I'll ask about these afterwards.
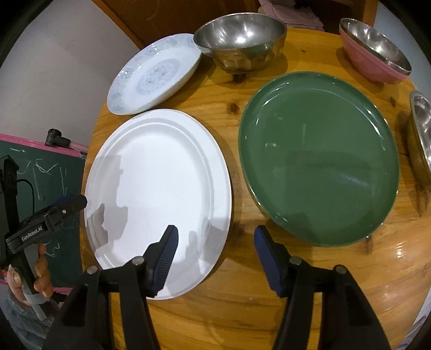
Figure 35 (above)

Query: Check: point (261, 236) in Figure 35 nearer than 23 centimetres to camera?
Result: yes
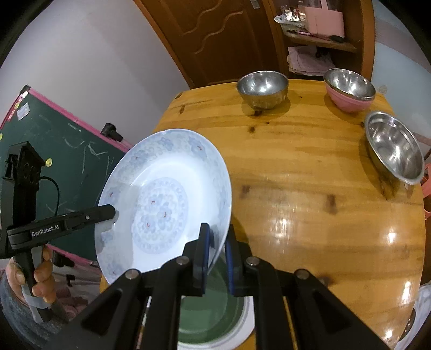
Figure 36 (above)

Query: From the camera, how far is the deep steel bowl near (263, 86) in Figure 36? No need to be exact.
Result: 31 centimetres
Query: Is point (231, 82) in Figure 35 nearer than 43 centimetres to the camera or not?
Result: yes
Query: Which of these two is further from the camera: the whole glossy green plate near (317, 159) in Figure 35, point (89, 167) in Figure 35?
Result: point (89, 167) in Figure 35
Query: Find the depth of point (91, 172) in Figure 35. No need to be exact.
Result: 20 centimetres
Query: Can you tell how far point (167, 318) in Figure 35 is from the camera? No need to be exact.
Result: 15 centimetres
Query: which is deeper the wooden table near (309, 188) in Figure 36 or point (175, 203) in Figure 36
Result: the wooden table near (309, 188) in Figure 36
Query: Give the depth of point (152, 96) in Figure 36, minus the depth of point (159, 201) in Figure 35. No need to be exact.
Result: 85 centimetres
